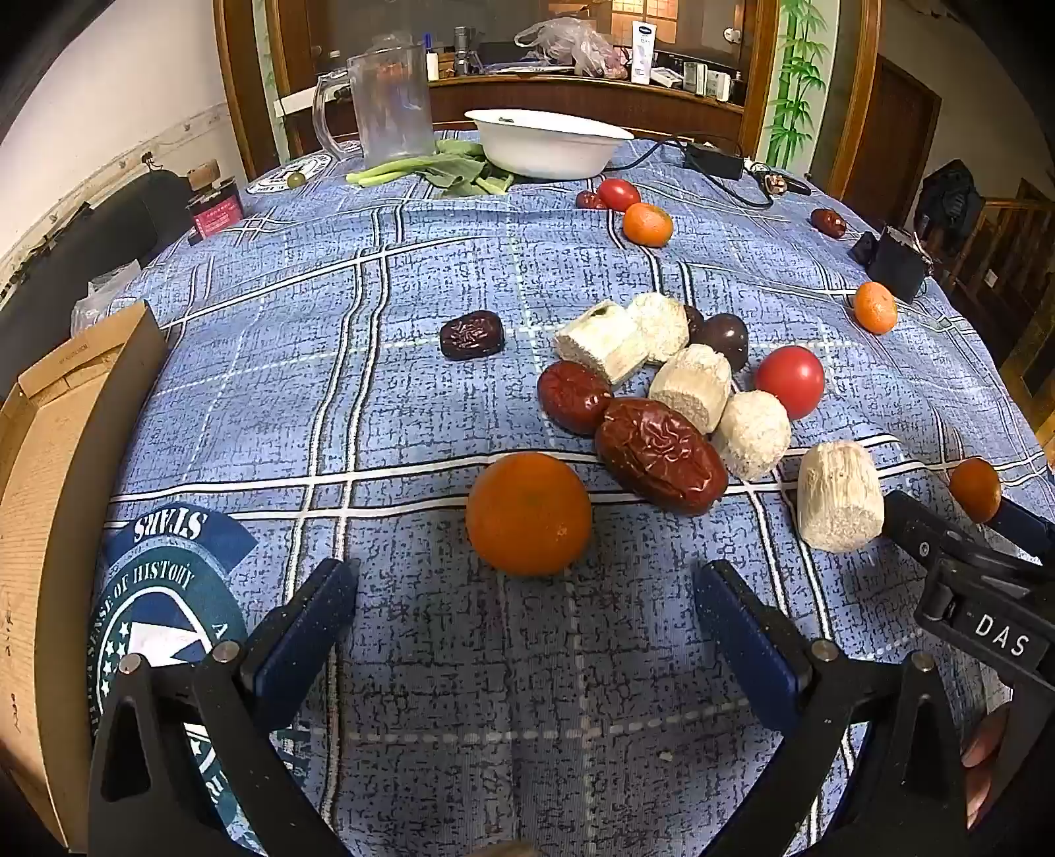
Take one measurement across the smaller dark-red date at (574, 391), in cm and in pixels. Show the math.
Actual span ~ 2.1 cm
Edge pixels: (557, 423), (587, 368)
Span in the image = sqrt((587 - 557)**2 + (423 - 368)**2) = 63 px
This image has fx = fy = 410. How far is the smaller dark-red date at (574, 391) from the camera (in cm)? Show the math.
Depth = focal length * actual span / span in the image = 410 * 2.1 / 63 = 13.7 cm
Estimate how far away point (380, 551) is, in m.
0.114
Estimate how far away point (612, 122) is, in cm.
64.5
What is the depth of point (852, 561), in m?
0.107
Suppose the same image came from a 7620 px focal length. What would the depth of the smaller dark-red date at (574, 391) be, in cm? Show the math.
Depth = focal length * actual span / span in the image = 7620 * 2.1 / 63 = 254.0 cm
